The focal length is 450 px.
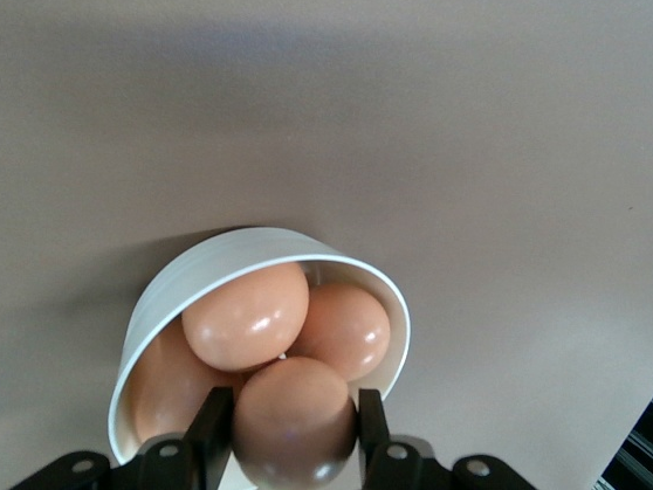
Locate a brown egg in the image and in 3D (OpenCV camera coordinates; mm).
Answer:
[295, 416], at (-10, 53, 140)

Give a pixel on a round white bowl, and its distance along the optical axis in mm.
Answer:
(155, 299), 150 mm

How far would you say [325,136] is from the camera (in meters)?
0.179

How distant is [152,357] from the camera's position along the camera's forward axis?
0.505ft

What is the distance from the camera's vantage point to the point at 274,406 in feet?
0.467

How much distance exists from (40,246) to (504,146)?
0.207 metres

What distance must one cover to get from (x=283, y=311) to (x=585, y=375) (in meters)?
0.399

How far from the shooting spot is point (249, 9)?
5.69 inches

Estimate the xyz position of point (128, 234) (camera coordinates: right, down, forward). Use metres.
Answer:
(-0.071, -0.004, 0.162)

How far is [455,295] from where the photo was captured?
26.9cm

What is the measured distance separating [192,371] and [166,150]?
7.6 cm

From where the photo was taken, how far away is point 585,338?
38.7 cm

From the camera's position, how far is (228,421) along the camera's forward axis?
0.150 meters

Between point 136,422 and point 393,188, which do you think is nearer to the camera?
point 136,422

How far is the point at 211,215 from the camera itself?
172 mm

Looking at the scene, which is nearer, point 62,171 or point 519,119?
point 62,171

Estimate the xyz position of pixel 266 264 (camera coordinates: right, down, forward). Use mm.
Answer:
(-18, 6, 139)

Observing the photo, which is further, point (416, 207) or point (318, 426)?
point (416, 207)

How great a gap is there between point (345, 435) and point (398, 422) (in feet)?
0.600
